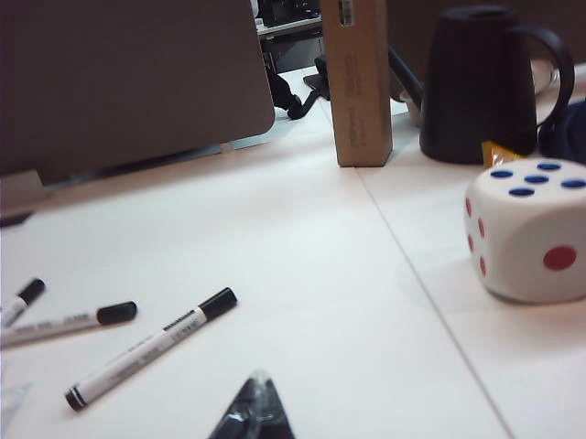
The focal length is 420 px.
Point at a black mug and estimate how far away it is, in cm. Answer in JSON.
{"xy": [480, 82], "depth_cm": 49.7}
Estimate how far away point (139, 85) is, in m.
0.699
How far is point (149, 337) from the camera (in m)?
0.338
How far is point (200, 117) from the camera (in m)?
0.736
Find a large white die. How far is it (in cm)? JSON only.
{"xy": [526, 229], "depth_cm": 27.2}
